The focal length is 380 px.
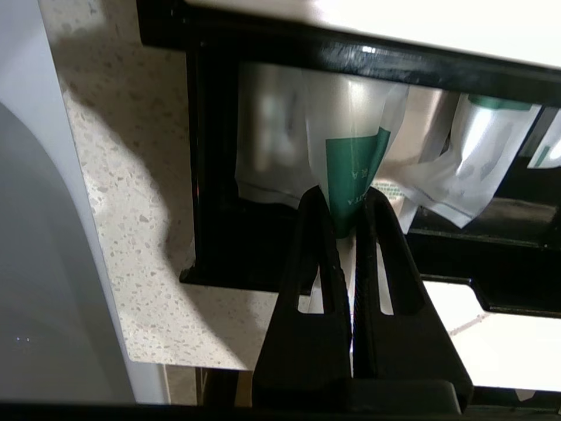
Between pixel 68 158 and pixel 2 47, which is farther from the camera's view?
pixel 68 158

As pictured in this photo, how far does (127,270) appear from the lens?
0.24 meters

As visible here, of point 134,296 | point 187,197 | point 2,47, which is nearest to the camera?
point 187,197

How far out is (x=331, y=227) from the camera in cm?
11.1

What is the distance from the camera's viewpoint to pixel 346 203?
0.370ft

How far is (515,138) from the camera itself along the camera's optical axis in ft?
0.42

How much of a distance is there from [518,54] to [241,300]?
206 mm

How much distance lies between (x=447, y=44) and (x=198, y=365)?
288 mm

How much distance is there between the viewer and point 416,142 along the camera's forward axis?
146 millimetres

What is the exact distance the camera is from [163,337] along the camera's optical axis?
0.916ft

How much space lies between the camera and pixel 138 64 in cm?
15.8

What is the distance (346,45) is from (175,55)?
9.4 centimetres

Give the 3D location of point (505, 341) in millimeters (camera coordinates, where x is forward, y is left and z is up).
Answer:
(267, -168, -98)

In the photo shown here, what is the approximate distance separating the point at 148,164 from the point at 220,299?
0.338 feet

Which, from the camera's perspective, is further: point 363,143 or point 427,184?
point 427,184

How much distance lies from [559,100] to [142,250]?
20.7cm

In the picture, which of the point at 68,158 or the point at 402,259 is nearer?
the point at 402,259

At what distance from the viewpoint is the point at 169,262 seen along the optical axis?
23.0 centimetres

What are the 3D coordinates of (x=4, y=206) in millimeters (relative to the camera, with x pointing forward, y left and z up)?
(668, 454, 6)

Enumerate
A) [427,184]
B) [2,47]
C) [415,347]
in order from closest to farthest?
[415,347], [427,184], [2,47]

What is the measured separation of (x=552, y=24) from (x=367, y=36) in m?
0.04

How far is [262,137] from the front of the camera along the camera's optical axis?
15.2 centimetres

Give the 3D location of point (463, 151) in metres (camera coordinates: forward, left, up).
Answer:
(0.127, -0.064, 0.021)
